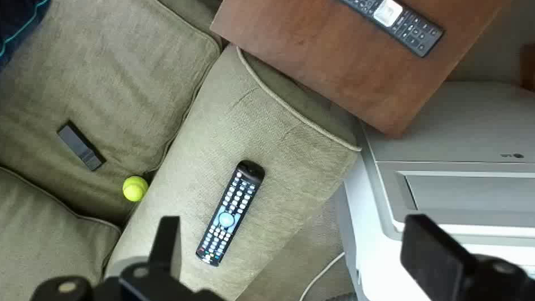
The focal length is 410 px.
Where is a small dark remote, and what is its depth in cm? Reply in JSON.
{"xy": [81, 146], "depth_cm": 99.0}
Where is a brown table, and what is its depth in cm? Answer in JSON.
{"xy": [304, 27], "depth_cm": 69.4}
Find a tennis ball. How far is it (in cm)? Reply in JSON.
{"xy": [135, 188], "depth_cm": 99.9}
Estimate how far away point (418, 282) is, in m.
0.15
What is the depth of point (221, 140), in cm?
70.5
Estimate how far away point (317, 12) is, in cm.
67.9
